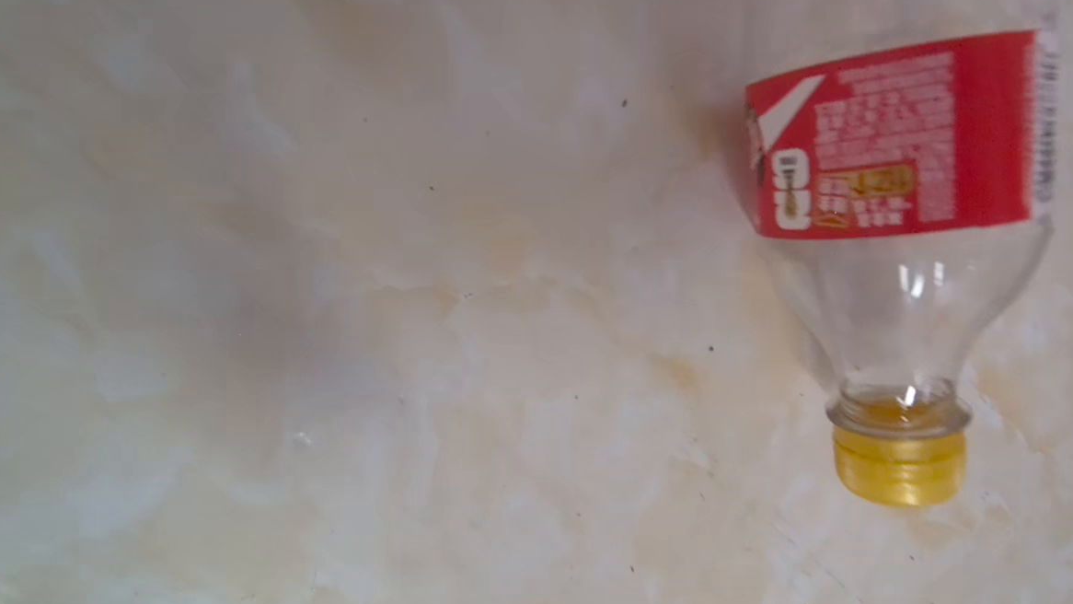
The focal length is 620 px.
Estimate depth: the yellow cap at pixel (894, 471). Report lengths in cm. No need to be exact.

14

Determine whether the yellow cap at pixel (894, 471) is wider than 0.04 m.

no

